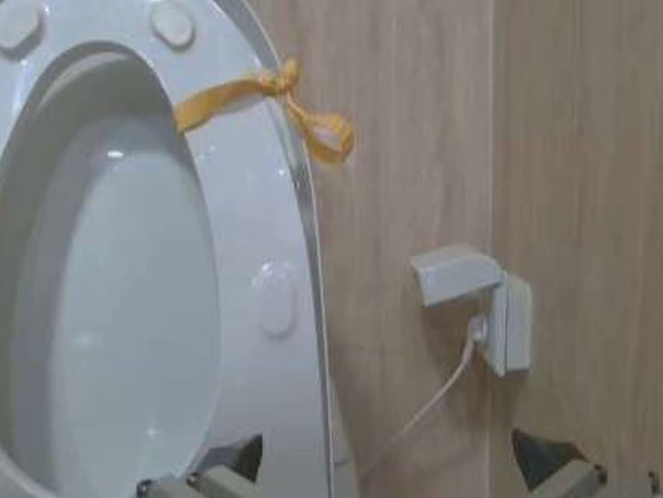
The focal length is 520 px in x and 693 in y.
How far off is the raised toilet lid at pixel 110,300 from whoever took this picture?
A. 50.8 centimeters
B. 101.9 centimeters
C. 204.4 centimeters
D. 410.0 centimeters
A
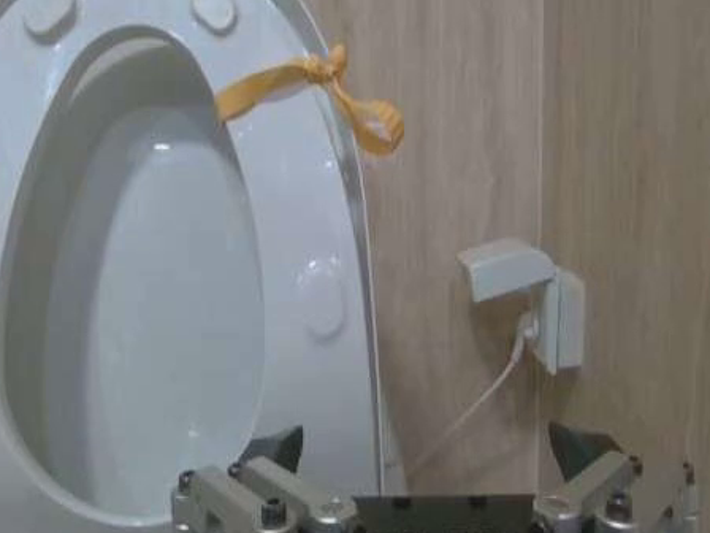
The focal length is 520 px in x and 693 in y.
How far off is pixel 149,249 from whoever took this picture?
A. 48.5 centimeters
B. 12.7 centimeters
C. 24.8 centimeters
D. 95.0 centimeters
A
